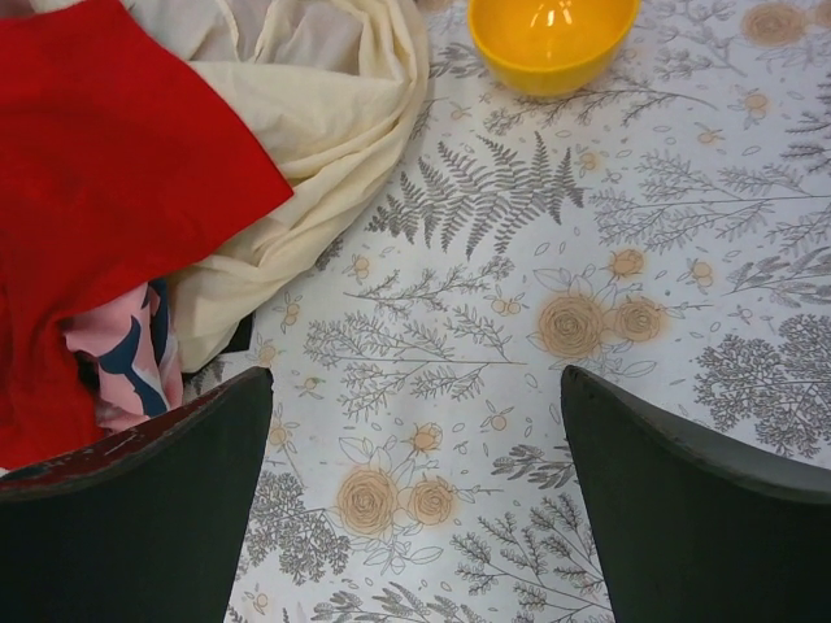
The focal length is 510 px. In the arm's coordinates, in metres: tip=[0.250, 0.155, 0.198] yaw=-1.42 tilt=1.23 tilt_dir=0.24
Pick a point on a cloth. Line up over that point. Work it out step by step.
Cloth: at (134, 171)
Going straight down, the gripper lands at: (493, 445)
Error right in the picture ~ -0.180 m
Error up in the picture ~ 0.145 m
Picture right, in the arm's axes = (cos(yaw), sin(yaw)) = (cos(-1.42), sin(-1.42)) = (0.150, -0.989)
Picture up, in the arm's axes = (-sin(yaw), cos(yaw)) = (0.989, 0.150)
Move = error right * picture right + error up * picture up = -0.180 * (0.150, -0.989) + 0.145 * (0.989, 0.150) = (0.116, 0.200) m
New position = tip + move = (0.250, 0.155) + (0.116, 0.200) = (0.366, 0.355) m
Distance to move = sqrt(0.116**2 + 0.200**2) = 0.231 m
Lined up before the move (within 0.02 m)? 0.231 >= 0.02, so no
